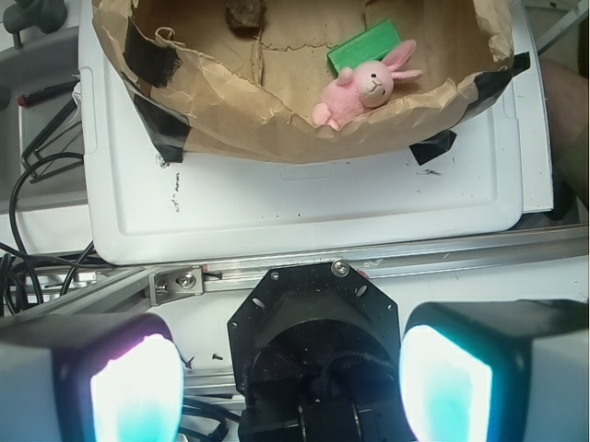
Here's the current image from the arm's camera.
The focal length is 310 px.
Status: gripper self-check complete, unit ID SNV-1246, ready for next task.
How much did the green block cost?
Can't tell from the photo
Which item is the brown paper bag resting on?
A white plastic lid or tray
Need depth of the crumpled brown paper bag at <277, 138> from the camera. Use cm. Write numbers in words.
seventeen centimetres
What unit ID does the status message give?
SNV-1246
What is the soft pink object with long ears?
It is a small plush bunny toy.
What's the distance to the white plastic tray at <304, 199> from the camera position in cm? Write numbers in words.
twenty-nine centimetres
